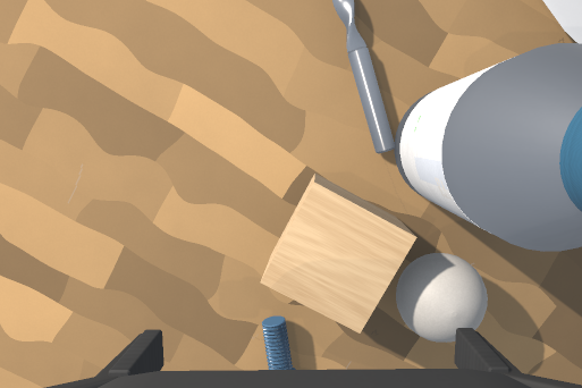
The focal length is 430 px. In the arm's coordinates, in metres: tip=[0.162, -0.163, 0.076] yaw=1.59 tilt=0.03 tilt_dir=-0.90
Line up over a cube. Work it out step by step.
Cube: pixel (337, 254)
Going straight down, the gripper lands at: (312, 280)
Gap right in the image ≈ 0.010 m
Gap up in the image ≈ 0.026 m
Image right, in the arm's axes = (cos(yaw), sin(yaw)) = (cos(1.59), sin(1.59)) = (-0.019, 1.000)
Image up, in the arm's axes = (-sin(yaw), cos(yaw)) = (-1.000, -0.019)
Move = gap right · image right + gap up · image up = 0.010 · (-0.019, 1.000) + 0.026 · (-1.000, -0.019) = (-0.026, 0.010) m
New position = tip + move = (0.162, -0.163) + (-0.026, 0.010) = (0.136, -0.153) m
Length of the move = √((-0.026)² + 0.010²) = 0.028 m
Already lined up (within 0.02 m)? 0.028 ≥ 0.02, so no
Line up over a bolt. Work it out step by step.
Bolt: pixel (277, 343)
Going straight down, the gripper lands at: (312, 280)
Gap right in the image ≈ -0.016 m
Gap up in the image ≈ -0.027 m
Image right, in the arm's axes = (cos(yaw), sin(yaw)) = (cos(1.59), sin(1.59)) = (-0.019, 1.000)
Image up, in the arm's axes = (-sin(yaw), cos(yaw)) = (-1.000, -0.019)
Move = gap right · image right + gap up · image up = -0.016 · (-0.019, 1.000) + (-0.027) · (-1.000, -0.019) = (0.027, -0.015) m
New position = tip + move = (0.162, -0.163) + (0.027, -0.015) = (0.189, -0.178) m
Length of the move = √(0.027² + (-0.015)²) = 0.031 m
Already lined up (within 0.02 m)? 0.031 ≥ 0.02, so no
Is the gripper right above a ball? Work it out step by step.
Ball: pixel (440, 296)
Going straight down, the gripper lands at: (312, 280)
Gap right in the image ≈ 0.053 m
Gap up in the image ≈ 0.006 m, after correcting for the viewing angle (in raw pixels, the point is below the landing spot)
Image right, in the arm's axes = (cos(yaw), sin(yaw)) = (cos(1.59), sin(1.59)) = (-0.019, 1.000)
Image up, in the arm's axes = (-sin(yaw), cos(yaw)) = (-1.000, -0.019)
Move = gap right · image right + gap up · image up = 0.053 · (-0.019, 1.000) + 0.006 · (-1.000, -0.019) = (-0.007, 0.053) m
New position = tip + move = (0.162, -0.163) + (-0.007, 0.053) = (0.155, -0.110) m
Length of the move = √((-0.007)² + 0.053²) = 0.053 m
Lined up (within 0.02 m)? 0.053 ≥ 0.02, so no
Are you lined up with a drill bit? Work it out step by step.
Drill bit: pixel (354, 39)
Going straight down, the gripper lands at: (312, 280)
Gap right in the image ≈ 0.018 m
Gap up in the image ≈ 0.114 m
Image right, in the arm's axes = (cos(yaw), sin(yaw)) = (cos(1.59), sin(1.59)) = (-0.019, 1.000)
Image up, in the arm's axes = (-sin(yaw), cos(yaw)) = (-1.000, -0.019)
Move = gap right · image right + gap up · image up = 0.018 · (-0.019, 1.000) + 0.114 · (-1.000, -0.019) = (-0.114, 0.016) m
New position = tip + move = (0.162, -0.163) + (-0.114, 0.016) = (0.048, -0.147) m
Length of the move = √((-0.114)² + 0.016²) = 0.115 m
Lined up (within 0.02 m)? 0.115 ≥ 0.02, so no
